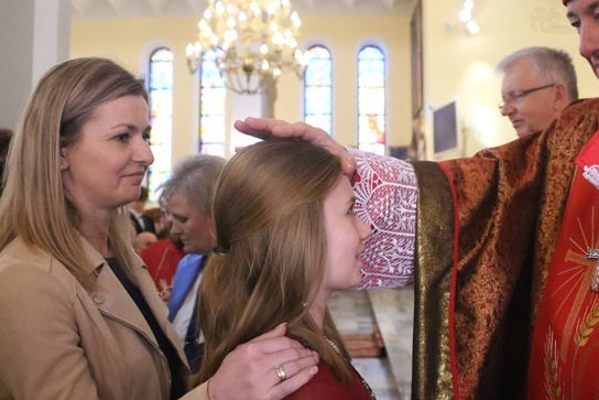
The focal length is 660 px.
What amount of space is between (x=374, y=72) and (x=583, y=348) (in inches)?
608

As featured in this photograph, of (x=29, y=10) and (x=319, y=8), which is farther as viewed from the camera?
(x=319, y=8)

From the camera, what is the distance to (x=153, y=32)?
1681 centimetres

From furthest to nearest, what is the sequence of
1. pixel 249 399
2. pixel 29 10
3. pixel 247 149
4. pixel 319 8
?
pixel 319 8 > pixel 29 10 > pixel 247 149 > pixel 249 399

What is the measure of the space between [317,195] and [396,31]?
50.6 feet

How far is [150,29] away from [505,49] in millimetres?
9225

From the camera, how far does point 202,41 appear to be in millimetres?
9314

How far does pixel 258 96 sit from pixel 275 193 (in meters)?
13.1

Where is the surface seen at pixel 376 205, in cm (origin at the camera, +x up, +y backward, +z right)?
(-1, -148, 17)

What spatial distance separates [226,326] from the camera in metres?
1.30

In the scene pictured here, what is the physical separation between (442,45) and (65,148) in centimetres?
1096

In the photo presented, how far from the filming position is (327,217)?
1.28m

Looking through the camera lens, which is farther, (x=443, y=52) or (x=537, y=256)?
(x=443, y=52)

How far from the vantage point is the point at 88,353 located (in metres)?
1.43

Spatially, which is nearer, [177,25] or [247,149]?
[247,149]

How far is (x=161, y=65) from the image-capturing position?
1695 centimetres

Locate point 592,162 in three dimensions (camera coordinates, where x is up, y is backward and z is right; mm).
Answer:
(60, -1028, 469)

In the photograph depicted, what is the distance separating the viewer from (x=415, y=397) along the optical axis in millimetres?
1358

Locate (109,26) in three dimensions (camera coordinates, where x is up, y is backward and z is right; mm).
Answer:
(4322, -16869, -4730)

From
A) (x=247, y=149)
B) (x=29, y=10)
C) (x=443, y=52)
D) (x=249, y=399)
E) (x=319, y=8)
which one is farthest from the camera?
(x=319, y=8)

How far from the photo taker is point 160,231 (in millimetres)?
8080

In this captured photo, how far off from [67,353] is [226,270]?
351mm

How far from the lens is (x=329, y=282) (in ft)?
4.19
